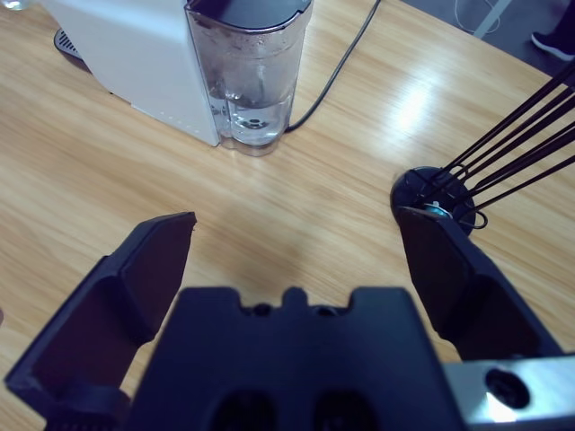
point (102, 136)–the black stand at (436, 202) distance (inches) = 16.6
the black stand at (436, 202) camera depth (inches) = 13.0
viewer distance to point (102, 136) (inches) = 12.9
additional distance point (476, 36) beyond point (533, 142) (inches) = 37.8
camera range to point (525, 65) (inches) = 17.8
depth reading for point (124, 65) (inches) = 10.6
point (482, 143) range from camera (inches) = 10.3
